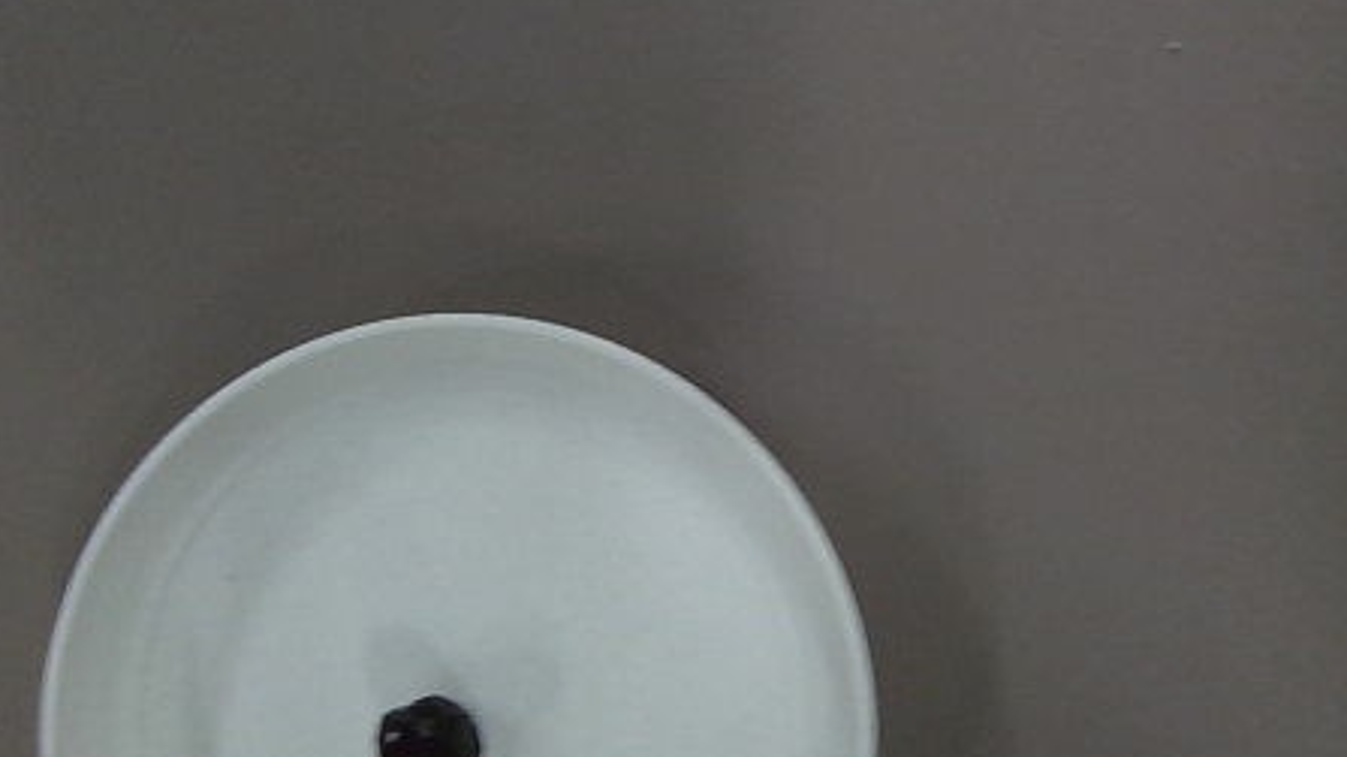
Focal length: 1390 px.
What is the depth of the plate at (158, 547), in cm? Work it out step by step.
True span ≈ 19.6 cm
Edges: (43, 702), (875, 702)
Span in pixels = 875 - 43 = 832 px
Depth = focal length × true span / span in pixels = 1390 × 19.6 / 832 = 32.7 cm
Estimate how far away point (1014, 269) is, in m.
0.344
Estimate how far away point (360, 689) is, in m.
0.350
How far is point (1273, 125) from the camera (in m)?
0.340
